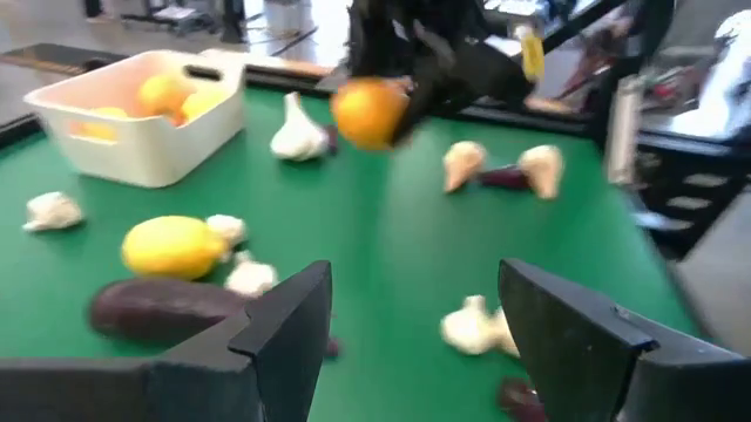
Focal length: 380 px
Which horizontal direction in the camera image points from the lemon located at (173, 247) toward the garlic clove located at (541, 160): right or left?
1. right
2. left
1
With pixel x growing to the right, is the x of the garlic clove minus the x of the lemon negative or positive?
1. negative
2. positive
2
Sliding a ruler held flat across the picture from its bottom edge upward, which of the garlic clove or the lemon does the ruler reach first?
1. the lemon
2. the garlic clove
1
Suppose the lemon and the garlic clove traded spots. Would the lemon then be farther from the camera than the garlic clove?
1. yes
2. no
1
